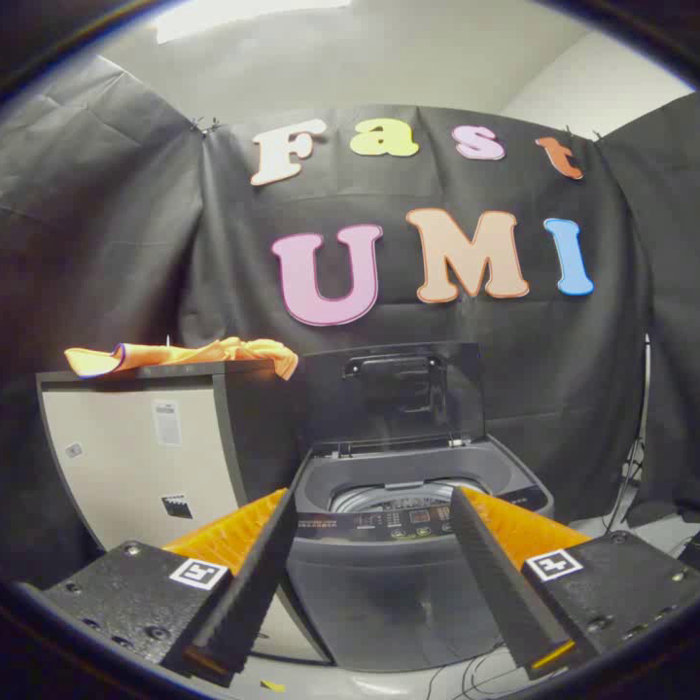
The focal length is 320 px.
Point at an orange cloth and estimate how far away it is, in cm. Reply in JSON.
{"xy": [120, 358], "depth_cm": 26.3}
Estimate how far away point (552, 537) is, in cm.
8.5
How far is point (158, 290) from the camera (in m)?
0.657
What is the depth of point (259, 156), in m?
0.768
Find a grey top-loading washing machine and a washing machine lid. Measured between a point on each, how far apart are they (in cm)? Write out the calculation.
Grey top-loading washing machine: pixel (396, 440), depth ≈ 60.7 cm
Washing machine lid: pixel (392, 395), depth ≈ 60.7 cm
Gap in the image plane ≈ 10.5 cm
Depth gap = 60.7 − 60.7 = 0.0 cm
Total distance = √(gap in the image plane² + depth gap²) = √(10.5² + 0.0²) = 10.5 cm
